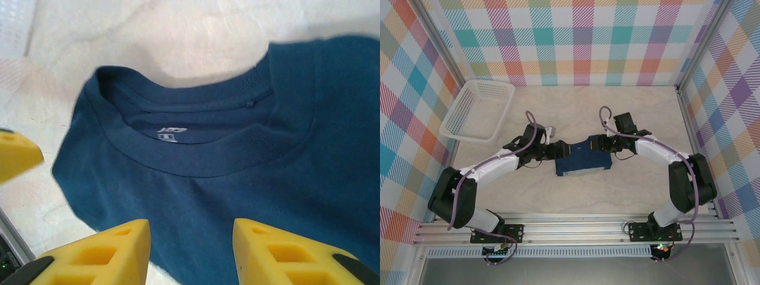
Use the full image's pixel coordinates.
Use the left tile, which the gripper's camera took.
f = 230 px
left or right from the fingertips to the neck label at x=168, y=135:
Left
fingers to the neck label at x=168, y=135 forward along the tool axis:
0.093 m
